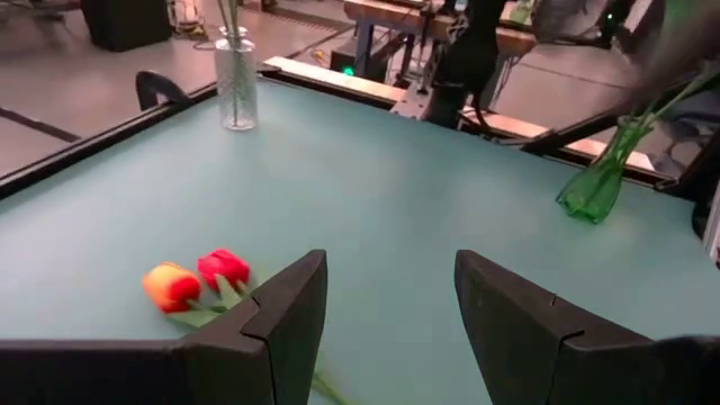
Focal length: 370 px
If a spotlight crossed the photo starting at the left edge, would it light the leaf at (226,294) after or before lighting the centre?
Before
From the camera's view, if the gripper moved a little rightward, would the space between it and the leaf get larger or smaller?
Larger
